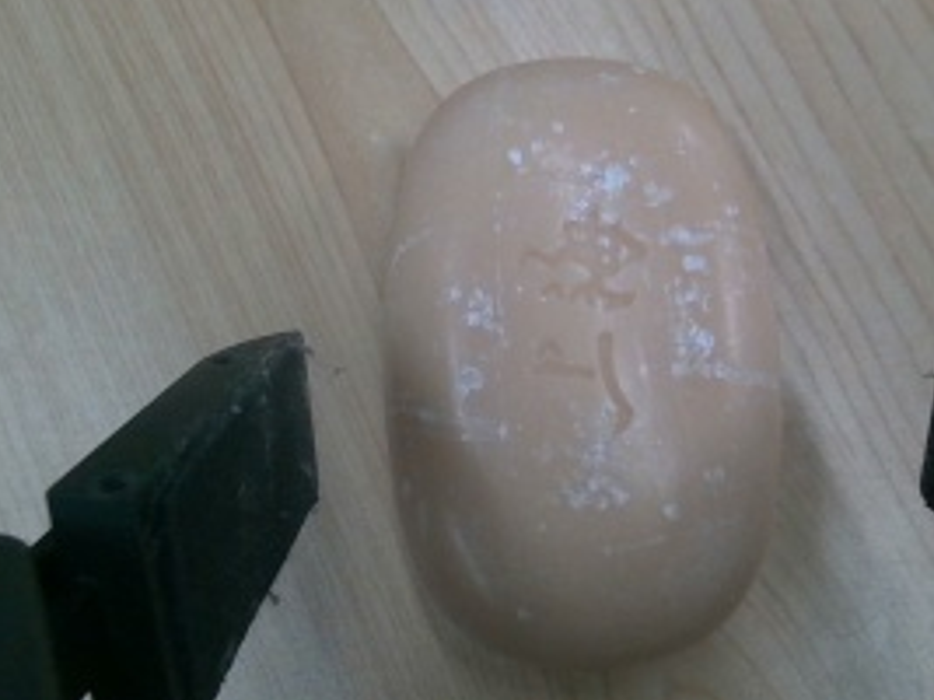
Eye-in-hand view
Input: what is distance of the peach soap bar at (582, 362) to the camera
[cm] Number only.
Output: 10
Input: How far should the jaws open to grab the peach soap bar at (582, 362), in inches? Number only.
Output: 2
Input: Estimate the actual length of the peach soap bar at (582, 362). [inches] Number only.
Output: 3
